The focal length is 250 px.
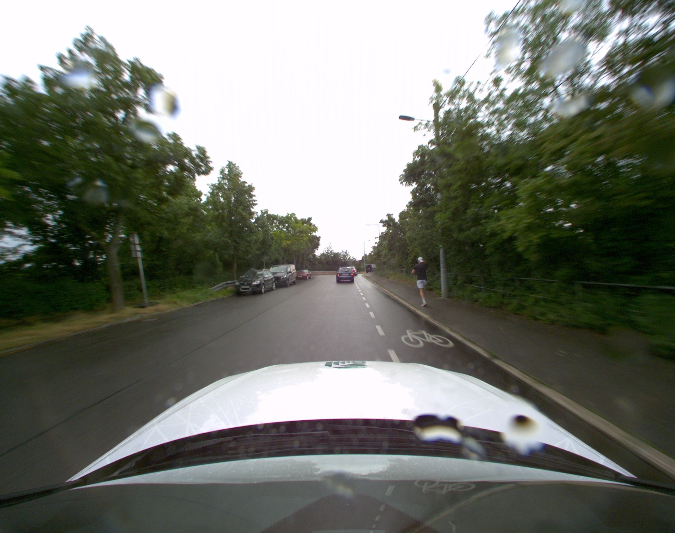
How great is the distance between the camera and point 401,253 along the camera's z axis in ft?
72.9

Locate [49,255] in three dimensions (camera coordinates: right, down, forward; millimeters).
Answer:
(-13486, -453, 11635)

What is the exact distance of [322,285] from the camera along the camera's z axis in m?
21.4

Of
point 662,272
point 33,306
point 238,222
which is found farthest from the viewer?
point 238,222

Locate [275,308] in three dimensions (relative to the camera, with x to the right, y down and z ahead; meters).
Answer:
(-2.55, 1.65, 9.63)

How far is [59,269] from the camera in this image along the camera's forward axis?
1149cm

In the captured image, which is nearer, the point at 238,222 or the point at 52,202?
the point at 52,202

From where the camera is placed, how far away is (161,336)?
20.1 ft

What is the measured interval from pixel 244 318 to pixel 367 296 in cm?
670

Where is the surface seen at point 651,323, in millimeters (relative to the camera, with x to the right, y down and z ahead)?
(4646, 871, 3797)

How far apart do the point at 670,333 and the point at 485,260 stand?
530cm

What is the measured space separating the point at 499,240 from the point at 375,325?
4.37 m

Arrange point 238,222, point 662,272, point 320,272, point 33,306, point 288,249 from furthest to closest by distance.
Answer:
1. point 320,272
2. point 288,249
3. point 238,222
4. point 33,306
5. point 662,272

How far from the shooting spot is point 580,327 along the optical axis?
5278 mm

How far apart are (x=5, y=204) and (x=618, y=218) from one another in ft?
42.7

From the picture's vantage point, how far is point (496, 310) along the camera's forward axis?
793cm

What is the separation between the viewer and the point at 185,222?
448 inches

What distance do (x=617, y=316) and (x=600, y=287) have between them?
33.8 inches

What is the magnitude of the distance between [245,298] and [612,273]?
13.6m

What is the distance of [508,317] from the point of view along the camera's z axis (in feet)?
22.3

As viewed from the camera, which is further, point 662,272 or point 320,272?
point 320,272

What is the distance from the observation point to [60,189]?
23.1 feet

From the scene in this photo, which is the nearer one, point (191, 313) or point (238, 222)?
point (191, 313)
